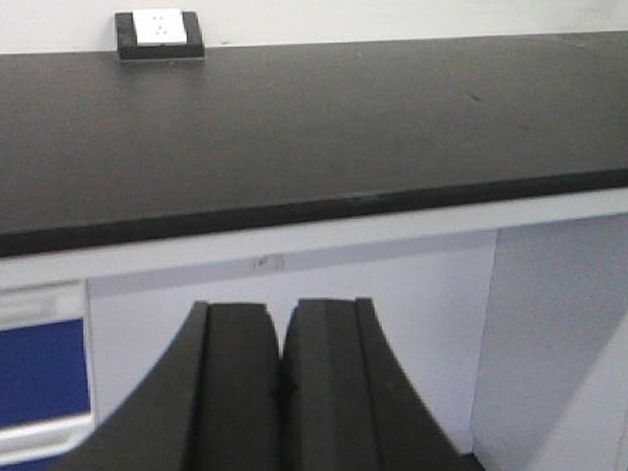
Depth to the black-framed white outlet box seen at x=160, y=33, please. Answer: I'd say 115.7 cm.
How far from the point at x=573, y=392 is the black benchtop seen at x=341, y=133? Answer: Estimated: 55.3 cm.
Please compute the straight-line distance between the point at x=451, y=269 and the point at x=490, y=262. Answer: 7.1 cm or so.
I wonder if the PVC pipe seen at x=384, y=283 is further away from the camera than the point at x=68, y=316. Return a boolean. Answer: I can't find the PVC pipe in this picture.
